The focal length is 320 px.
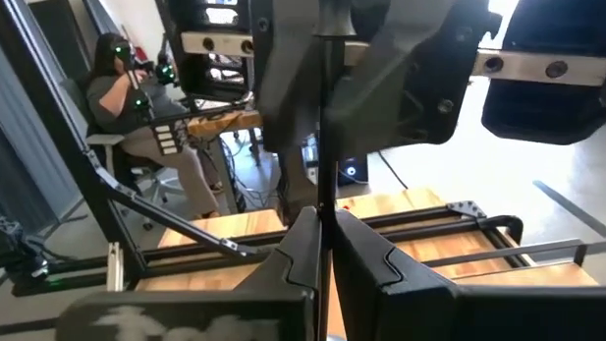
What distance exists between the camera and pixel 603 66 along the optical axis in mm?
115

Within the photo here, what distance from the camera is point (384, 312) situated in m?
0.059

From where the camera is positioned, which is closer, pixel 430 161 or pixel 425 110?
pixel 425 110

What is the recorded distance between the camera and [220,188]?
2.114 m

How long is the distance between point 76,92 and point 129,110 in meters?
0.645

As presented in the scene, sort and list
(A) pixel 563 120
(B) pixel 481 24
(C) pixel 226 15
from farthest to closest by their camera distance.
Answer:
(C) pixel 226 15
(A) pixel 563 120
(B) pixel 481 24

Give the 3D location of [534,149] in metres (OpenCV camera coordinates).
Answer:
(1.902, -0.169, 2.591)

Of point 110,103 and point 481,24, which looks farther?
point 110,103

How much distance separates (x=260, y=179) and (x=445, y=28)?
2.465m

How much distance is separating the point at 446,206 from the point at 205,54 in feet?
2.201

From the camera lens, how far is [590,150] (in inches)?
96.38

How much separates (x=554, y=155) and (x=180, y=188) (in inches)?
115.40

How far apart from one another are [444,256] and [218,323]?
64.7cm

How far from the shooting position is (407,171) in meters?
2.581

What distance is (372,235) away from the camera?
8.3cm

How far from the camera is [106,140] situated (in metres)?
2.013

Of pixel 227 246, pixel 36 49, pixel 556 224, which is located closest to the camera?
pixel 36 49

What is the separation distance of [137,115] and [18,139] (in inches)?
54.82

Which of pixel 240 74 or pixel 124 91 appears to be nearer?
pixel 240 74

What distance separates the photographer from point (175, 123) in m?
1.726

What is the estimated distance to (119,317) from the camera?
32mm

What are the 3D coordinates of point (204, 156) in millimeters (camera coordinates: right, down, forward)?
(-607, -85, 1952)

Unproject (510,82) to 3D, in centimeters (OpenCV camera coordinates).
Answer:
(8.7, -3.7, 13.2)
